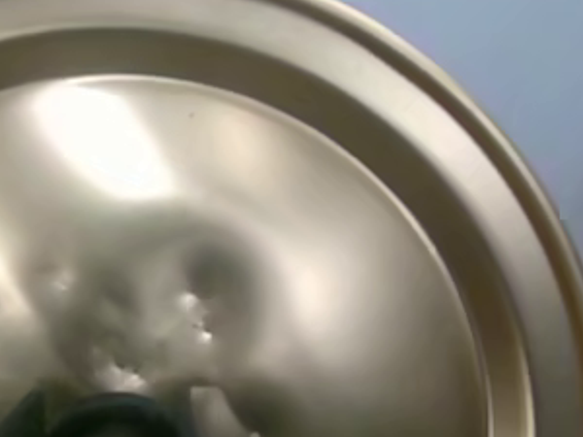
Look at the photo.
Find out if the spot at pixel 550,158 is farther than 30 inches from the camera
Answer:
No
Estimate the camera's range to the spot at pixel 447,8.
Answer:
The spot at pixel 447,8 lies at roughly 14.2 inches from the camera.
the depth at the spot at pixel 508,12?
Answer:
The distance from the camera to the spot at pixel 508,12 comes out to 14.8 inches.
